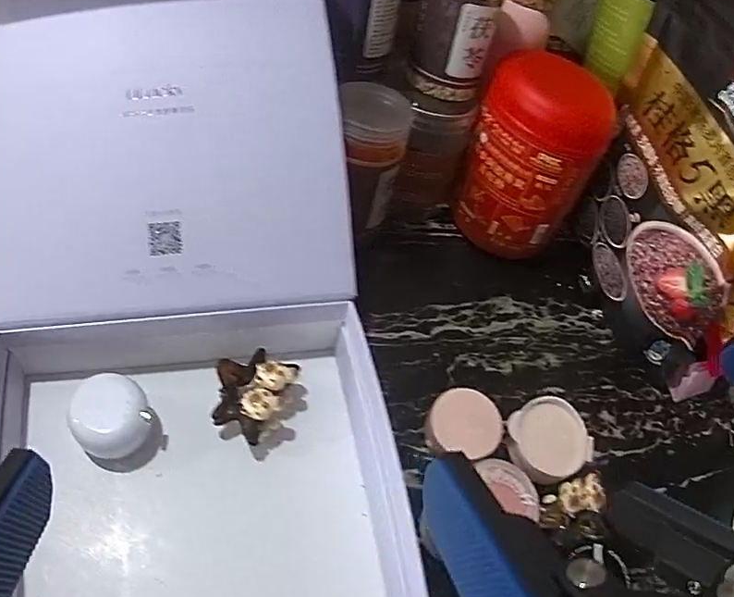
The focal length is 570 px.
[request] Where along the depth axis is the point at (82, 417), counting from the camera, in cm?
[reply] 28.8 centimeters
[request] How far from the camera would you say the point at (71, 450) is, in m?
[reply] 0.308 meters
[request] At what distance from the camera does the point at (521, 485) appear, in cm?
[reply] 30.2 centimeters
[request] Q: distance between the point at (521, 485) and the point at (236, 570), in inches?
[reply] 6.6 inches
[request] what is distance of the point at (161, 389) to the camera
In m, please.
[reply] 0.348 meters
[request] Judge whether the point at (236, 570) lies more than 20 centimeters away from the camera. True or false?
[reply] True
